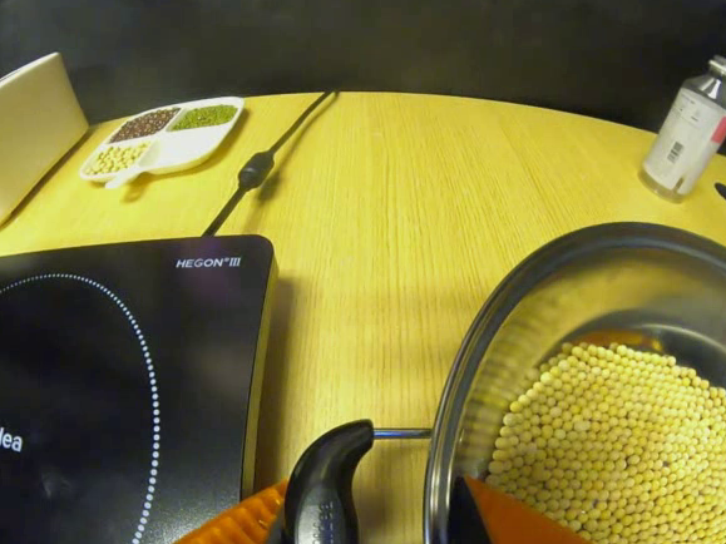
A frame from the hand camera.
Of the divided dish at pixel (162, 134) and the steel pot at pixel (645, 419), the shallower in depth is the steel pot.
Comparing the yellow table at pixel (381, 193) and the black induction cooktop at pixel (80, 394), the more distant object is the yellow table.
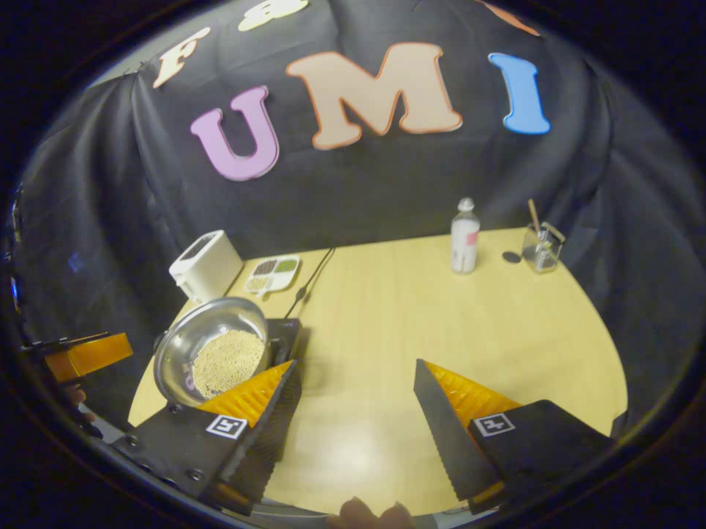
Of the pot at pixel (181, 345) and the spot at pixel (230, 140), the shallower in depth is the pot at pixel (181, 345).
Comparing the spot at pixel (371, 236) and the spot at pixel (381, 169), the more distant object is the spot at pixel (371, 236).
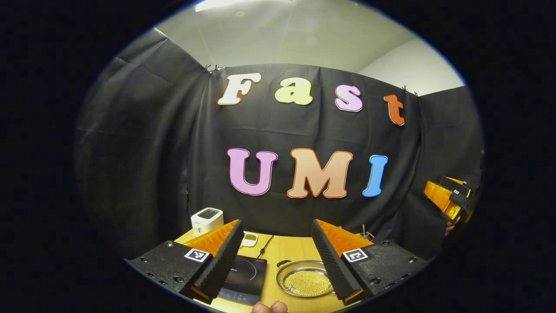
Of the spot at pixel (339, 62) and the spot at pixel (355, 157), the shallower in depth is the spot at pixel (355, 157).
